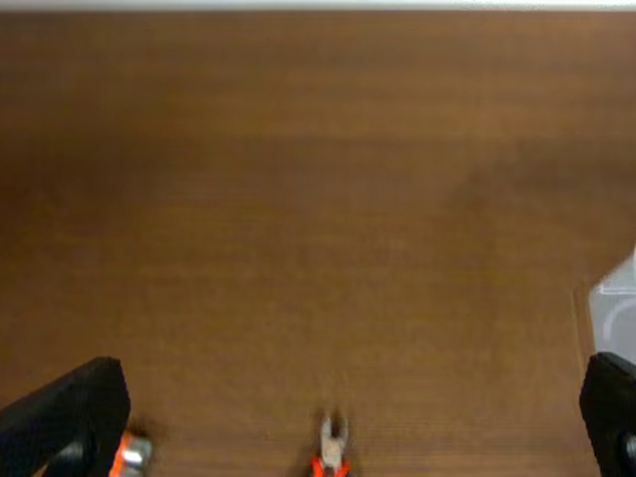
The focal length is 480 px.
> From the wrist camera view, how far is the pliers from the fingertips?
9 in
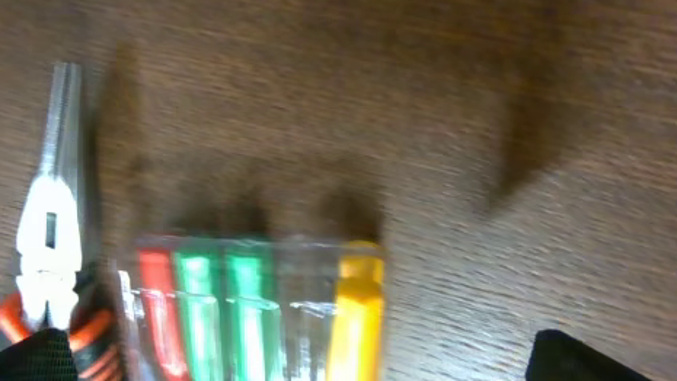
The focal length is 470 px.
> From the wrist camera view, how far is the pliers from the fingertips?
3 in
